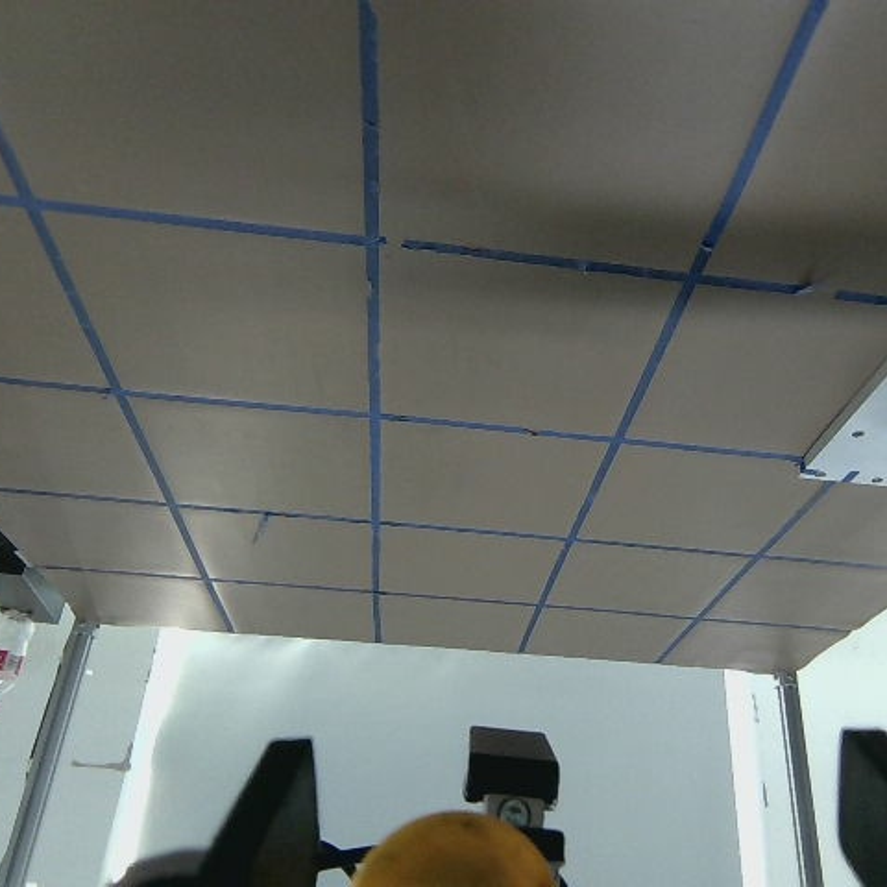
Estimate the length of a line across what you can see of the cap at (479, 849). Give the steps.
Real span ≈ 4.6 cm
Opposite edges: (374, 849), (536, 849)
Apparent span = 536 - 374 = 162 px
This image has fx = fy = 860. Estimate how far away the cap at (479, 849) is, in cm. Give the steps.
Depth = focal length * real span / apparent span = 860 * 4.6 / 162 = 24.4 cm
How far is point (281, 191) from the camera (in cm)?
58.5
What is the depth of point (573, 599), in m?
1.238
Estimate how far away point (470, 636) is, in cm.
139.4
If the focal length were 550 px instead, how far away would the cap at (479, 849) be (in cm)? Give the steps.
Depth = focal length * real span / apparent span = 550 * 4.6 / 162 = 15.6 cm
